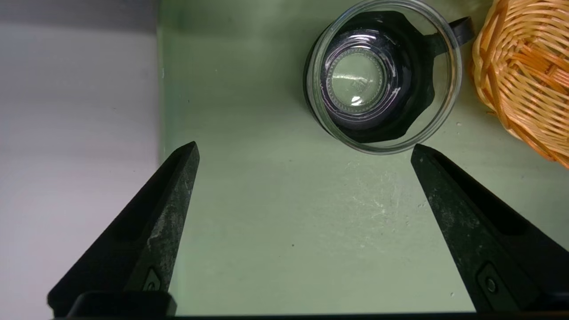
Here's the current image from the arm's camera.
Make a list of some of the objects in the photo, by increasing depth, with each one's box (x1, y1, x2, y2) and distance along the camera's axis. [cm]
1. glass cup: [304, 0, 474, 154]; 18.0 cm
2. wicker basket: [471, 0, 569, 168]; 18.6 cm

